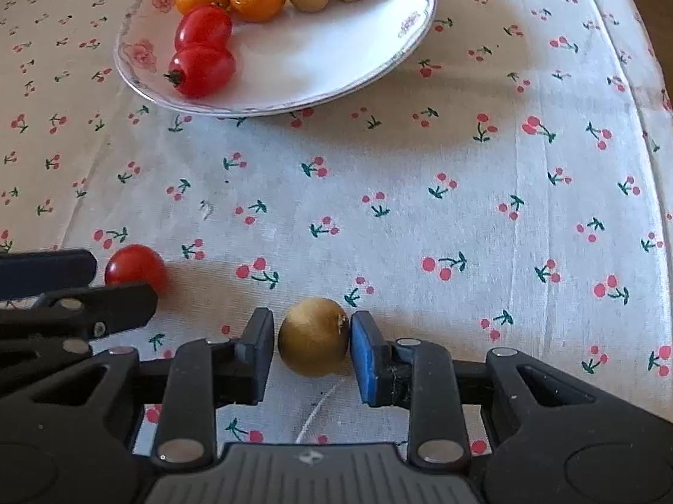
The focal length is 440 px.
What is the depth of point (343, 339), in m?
0.139
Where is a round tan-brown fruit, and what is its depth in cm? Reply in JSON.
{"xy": [313, 331], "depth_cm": 13.7}
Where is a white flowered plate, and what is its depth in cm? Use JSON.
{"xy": [294, 61], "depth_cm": 23.8}
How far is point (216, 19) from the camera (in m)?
0.230
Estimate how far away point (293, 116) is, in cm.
22.5
